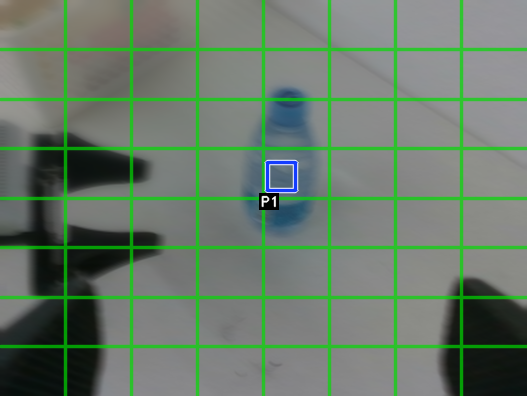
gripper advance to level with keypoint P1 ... 36 centimetres.
